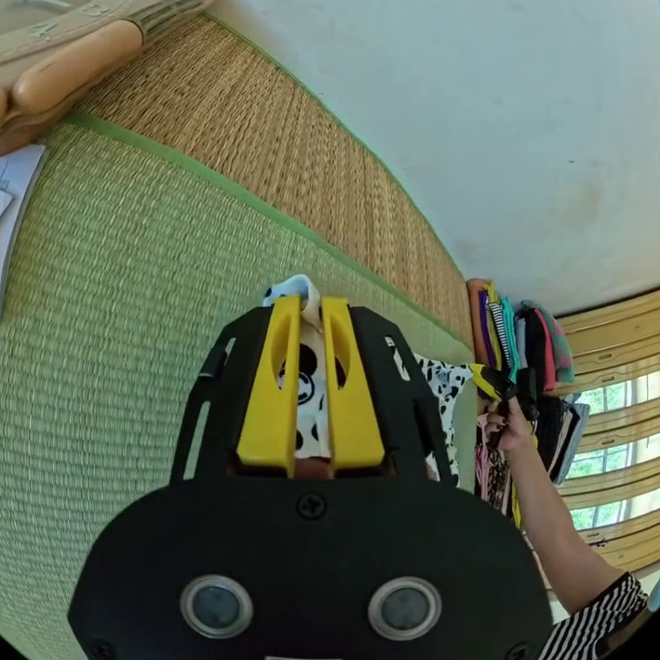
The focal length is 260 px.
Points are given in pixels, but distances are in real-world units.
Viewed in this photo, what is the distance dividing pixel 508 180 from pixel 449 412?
57.4 cm

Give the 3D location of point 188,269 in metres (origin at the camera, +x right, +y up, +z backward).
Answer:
(-0.106, 0.045, -0.175)

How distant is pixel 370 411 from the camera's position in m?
0.076

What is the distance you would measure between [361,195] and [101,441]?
45.7 cm

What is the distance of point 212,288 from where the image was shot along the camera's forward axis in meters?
0.190

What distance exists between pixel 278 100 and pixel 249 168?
6.41 inches

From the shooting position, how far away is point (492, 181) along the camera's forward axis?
510 millimetres

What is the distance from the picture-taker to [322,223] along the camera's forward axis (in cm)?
30.9

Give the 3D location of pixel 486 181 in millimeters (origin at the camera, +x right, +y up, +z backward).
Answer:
(393, 354, -516)

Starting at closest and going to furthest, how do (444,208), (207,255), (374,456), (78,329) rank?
(374,456) < (78,329) < (207,255) < (444,208)

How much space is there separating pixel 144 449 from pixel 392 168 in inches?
25.18

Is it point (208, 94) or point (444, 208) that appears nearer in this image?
point (208, 94)

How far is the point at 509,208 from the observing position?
23.41 inches

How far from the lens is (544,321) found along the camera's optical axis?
3.808 ft

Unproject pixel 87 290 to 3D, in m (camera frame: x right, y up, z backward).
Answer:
(-0.151, 0.022, -0.118)

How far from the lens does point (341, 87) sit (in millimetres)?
328

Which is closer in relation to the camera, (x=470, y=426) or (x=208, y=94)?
(x=208, y=94)

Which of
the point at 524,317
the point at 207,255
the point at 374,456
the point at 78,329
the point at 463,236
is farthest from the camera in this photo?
the point at 524,317

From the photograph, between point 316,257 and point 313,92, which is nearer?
point 316,257

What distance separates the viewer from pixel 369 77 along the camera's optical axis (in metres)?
0.306

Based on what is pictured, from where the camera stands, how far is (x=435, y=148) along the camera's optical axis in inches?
17.54

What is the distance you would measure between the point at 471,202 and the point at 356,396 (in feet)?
2.408

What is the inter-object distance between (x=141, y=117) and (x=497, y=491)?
1.293m
